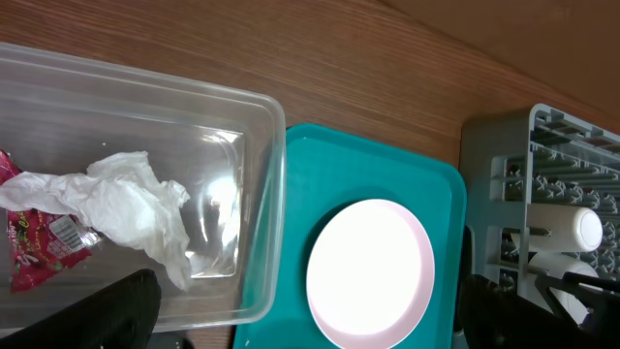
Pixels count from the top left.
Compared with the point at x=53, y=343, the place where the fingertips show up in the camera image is higher.
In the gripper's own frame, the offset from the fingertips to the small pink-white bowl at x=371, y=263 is 78 mm to the right, 209 mm down and 246 mm forward.
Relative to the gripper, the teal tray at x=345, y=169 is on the right.
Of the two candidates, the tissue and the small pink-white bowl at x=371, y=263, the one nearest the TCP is the tissue.
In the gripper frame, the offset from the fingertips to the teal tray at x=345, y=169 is 43 mm to the right, 99 mm down and 297 mm forward.
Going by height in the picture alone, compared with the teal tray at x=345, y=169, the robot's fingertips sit lower.
